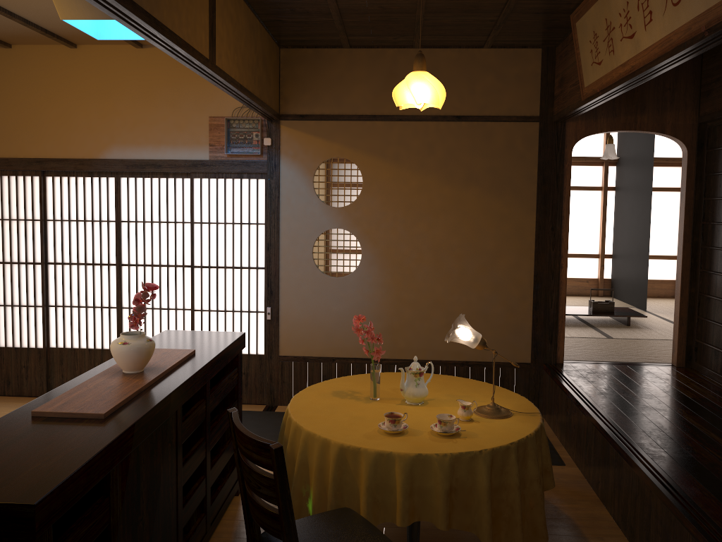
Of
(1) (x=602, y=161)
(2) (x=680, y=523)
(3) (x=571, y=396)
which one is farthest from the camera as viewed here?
(1) (x=602, y=161)

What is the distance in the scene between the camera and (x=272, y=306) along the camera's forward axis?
5.36 m

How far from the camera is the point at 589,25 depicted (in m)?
3.87

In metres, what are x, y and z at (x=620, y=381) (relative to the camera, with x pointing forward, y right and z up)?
(4.74, 1.96, -0.97)

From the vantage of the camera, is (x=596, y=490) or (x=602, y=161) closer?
(x=596, y=490)

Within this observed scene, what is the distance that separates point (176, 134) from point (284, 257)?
1390 mm

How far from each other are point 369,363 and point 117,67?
3.30 metres

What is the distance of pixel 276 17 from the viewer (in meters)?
4.40

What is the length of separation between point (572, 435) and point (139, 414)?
125 inches

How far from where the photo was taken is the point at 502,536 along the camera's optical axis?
2.78 m

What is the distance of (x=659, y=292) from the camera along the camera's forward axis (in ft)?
30.5

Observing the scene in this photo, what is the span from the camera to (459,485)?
8.77 feet

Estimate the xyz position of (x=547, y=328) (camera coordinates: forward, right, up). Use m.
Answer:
(5.23, 1.56, -0.63)

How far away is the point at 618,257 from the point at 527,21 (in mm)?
5571

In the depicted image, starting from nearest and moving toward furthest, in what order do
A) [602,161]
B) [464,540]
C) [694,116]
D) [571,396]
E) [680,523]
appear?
[680,523]
[464,540]
[571,396]
[694,116]
[602,161]

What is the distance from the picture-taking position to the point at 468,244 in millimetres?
5228

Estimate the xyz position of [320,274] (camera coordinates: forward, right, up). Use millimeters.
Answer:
(5322, -345, -187)

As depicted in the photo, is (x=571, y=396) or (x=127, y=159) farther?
(x=127, y=159)

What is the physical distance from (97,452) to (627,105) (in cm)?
469

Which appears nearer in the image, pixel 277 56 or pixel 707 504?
pixel 707 504

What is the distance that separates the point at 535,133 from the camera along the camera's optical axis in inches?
202

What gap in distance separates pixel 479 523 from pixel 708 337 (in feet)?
10.6

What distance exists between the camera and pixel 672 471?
3.11 meters
